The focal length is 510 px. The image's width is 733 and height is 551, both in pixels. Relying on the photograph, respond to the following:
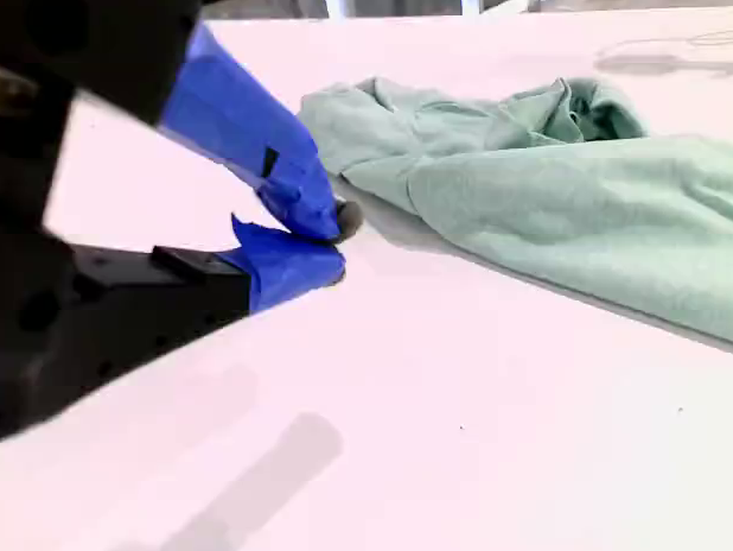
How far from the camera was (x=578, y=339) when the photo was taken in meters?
0.165

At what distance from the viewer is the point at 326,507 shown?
130 millimetres

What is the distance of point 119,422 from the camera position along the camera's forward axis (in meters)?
0.167

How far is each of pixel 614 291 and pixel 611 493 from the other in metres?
0.076

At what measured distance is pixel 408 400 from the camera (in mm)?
155

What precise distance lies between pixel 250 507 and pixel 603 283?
0.132 metres

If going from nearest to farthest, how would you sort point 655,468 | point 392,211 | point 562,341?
point 655,468, point 562,341, point 392,211

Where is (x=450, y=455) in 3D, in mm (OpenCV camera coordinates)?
(22, 52, 137)

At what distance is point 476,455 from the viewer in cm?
13.5

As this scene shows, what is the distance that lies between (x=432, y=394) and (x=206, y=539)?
70mm

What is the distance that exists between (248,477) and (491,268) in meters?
0.122

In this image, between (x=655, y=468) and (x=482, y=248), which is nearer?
(x=655, y=468)

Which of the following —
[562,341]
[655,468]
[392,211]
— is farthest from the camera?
[392,211]

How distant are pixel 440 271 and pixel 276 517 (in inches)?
4.60

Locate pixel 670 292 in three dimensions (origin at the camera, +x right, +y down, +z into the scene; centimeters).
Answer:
(9.7, 0.6, 16.0)

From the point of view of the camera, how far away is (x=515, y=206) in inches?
7.71

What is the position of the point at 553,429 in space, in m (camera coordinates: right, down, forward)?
(0.051, 0.046, 0.138)

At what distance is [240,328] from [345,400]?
6.0 cm

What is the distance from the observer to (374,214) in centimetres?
26.2

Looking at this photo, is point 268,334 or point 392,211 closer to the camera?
point 268,334

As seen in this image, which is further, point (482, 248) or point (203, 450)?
point (482, 248)

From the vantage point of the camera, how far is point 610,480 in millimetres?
124

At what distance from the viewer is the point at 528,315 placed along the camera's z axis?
0.588 ft
